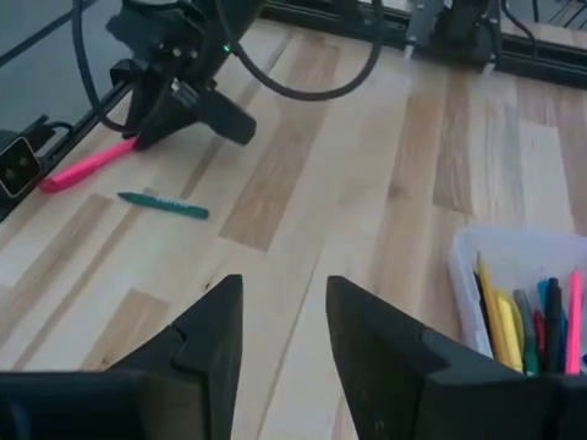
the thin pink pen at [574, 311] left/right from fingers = right 23.6 centimetres
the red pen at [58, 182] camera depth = 37.6 centimetres
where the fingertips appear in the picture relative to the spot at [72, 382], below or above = above
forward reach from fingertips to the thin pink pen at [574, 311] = 15.9 centimetres
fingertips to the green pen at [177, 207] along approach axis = 25.4 centimetres
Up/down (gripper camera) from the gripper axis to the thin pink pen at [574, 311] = down
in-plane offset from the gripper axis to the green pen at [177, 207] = left 7.5 centimetres; down 6.0 centimetres
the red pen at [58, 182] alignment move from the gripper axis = left 19.1 centimetres; down 4.1 centimetres
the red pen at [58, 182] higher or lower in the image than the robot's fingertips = higher
